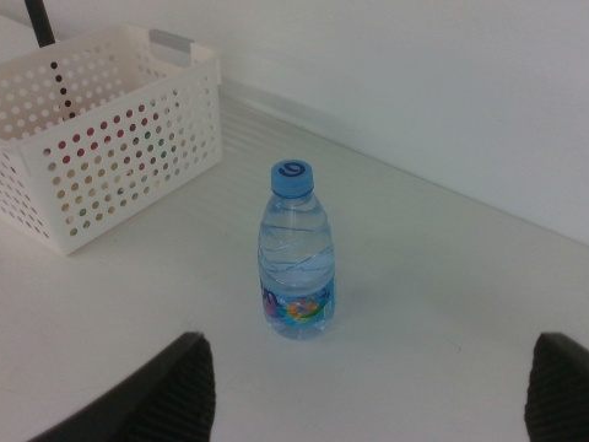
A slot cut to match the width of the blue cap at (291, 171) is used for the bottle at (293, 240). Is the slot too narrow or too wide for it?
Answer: Too narrow.
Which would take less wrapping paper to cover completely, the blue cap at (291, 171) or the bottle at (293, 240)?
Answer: The blue cap.
